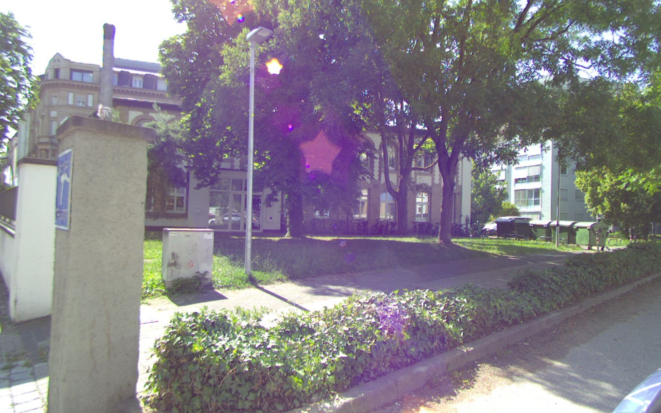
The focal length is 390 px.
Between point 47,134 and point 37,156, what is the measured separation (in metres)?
3.03

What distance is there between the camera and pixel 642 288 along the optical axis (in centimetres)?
867

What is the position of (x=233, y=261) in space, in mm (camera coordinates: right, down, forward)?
(-2299, 1250, 9181)

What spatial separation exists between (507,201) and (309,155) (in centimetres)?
4709

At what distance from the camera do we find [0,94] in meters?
21.9

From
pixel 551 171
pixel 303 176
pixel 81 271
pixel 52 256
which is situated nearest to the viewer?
pixel 81 271

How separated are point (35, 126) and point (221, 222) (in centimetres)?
4586

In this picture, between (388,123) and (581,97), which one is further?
(581,97)

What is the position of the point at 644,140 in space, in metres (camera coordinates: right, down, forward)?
(8.17, -1.66, 10.32)

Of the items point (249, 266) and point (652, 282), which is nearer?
point (249, 266)

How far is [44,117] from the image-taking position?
1863 inches

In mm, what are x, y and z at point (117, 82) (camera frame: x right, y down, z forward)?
(-1529, -857, 2773)

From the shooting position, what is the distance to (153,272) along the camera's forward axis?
7.23 meters

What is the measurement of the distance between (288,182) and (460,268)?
6426mm

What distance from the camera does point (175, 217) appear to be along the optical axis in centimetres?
2395

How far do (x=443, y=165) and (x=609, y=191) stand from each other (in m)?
29.5

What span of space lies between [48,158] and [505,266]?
52.4 metres

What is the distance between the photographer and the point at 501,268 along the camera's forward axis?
1009cm

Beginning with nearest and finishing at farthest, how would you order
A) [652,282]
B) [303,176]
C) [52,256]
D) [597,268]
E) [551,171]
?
[597,268]
[52,256]
[652,282]
[303,176]
[551,171]

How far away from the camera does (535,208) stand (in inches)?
2097

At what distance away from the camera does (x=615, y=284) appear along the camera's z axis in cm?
821

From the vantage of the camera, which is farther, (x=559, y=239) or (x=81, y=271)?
(x=559, y=239)

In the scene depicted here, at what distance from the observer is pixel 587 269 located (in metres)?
7.72
